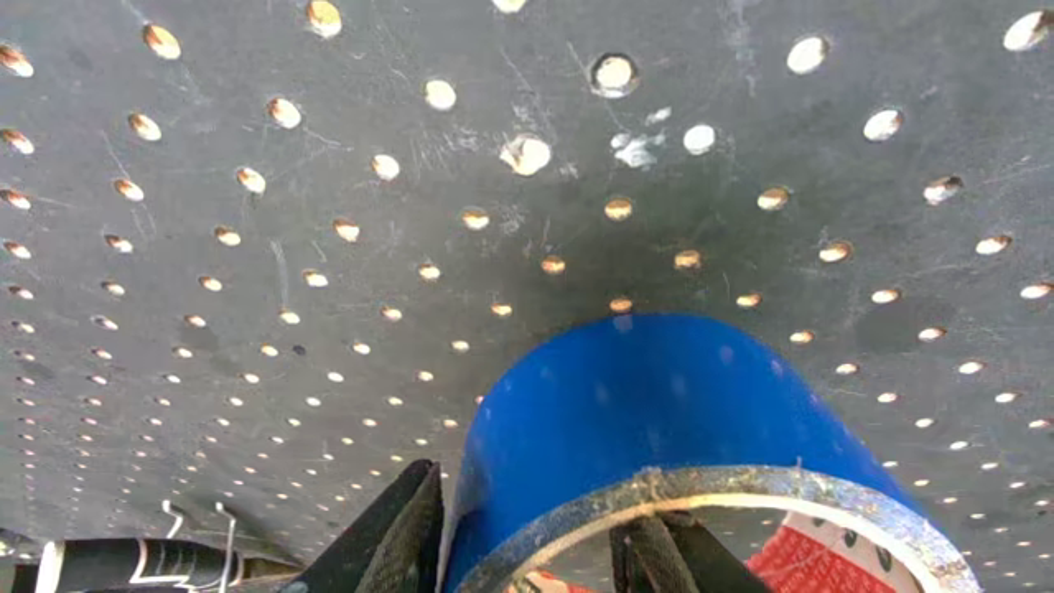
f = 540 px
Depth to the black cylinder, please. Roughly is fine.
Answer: 18 cm
